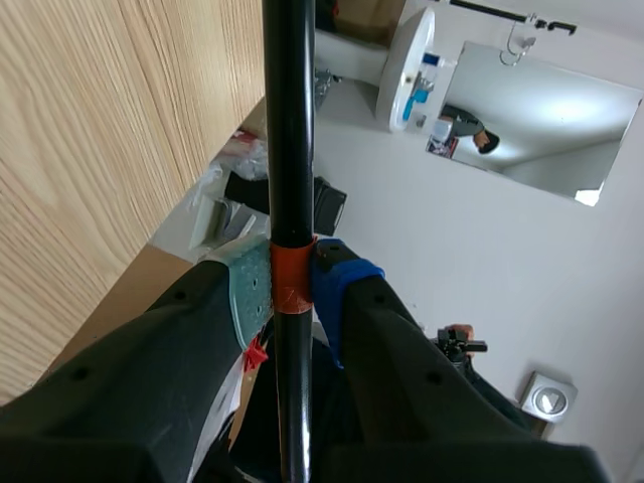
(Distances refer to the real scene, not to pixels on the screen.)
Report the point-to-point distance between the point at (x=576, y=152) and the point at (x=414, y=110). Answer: 2.8 feet
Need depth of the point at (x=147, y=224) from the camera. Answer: 0.9 feet
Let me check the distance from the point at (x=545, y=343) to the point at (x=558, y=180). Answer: 2.9 feet
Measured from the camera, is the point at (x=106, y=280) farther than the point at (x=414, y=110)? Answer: no
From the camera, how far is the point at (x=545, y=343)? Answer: 7.0 feet
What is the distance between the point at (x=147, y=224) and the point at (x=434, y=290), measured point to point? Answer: 6.9 feet
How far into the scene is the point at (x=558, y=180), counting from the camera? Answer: 6.7 feet
